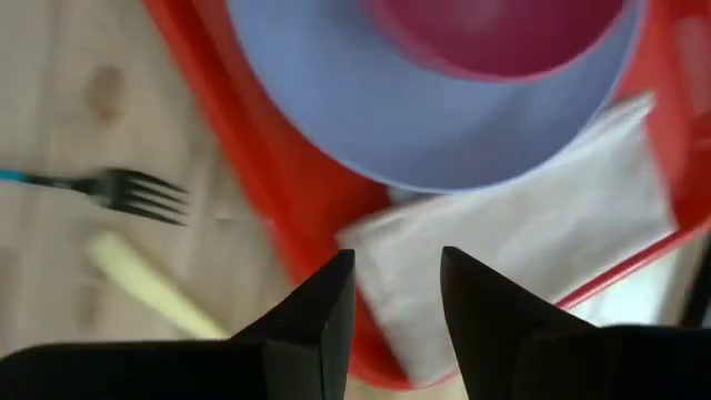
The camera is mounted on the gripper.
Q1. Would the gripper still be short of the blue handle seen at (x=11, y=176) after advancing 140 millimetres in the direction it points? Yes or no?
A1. No

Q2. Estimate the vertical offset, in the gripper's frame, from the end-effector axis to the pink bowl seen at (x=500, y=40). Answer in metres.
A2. Up 0.070 metres

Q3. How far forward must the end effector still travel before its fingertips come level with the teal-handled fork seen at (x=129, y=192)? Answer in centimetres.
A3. Approx. 10.6 centimetres

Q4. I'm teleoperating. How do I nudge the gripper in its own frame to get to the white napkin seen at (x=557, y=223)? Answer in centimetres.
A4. Right 13.5 centimetres, down 5.4 centimetres and forward 14.9 centimetres

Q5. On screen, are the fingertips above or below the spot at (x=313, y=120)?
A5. Below

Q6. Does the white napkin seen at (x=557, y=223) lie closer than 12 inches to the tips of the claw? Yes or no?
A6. Yes

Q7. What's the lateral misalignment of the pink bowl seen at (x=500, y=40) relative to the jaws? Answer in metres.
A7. Right 0.068 metres

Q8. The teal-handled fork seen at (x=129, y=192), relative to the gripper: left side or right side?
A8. Left

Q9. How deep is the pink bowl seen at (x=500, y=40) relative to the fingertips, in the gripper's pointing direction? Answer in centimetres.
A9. Approx. 12.7 centimetres

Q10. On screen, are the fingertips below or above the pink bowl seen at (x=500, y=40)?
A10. Below

